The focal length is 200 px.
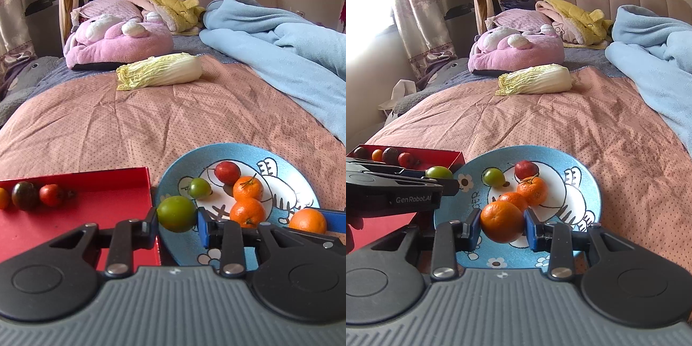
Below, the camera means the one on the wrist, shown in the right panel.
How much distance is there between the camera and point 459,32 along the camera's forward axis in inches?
52.25

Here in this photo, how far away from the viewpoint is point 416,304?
0.128 ft

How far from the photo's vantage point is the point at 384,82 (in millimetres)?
1169

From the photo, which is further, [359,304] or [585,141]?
[585,141]

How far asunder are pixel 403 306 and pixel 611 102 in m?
0.480

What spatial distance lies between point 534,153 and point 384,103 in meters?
1.456

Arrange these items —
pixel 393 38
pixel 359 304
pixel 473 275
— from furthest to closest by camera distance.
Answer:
pixel 393 38 > pixel 473 275 > pixel 359 304

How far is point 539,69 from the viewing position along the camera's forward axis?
0.460 metres

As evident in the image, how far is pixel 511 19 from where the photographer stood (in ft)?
3.329

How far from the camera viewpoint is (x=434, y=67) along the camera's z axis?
127.1cm

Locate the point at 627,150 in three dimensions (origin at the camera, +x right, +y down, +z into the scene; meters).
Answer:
(0.181, -0.035, 0.295)

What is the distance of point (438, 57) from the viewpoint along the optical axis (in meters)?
1.289

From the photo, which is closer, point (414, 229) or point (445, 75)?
point (414, 229)

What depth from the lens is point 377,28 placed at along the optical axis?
0.944 meters

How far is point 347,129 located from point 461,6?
1.405 metres

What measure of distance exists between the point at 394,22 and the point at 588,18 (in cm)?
153.3

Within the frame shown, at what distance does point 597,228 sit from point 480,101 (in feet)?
1.624

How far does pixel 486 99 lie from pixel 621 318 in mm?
540

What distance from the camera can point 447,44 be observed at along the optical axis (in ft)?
4.243

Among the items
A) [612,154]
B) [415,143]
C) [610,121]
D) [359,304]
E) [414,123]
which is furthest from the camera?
[414,123]

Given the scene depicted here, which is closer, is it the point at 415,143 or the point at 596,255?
the point at 596,255

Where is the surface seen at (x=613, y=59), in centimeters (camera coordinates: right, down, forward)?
(35.3, -40.3, 57.7)

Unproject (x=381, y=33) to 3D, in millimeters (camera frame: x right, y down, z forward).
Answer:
(-1060, -1101, 980)
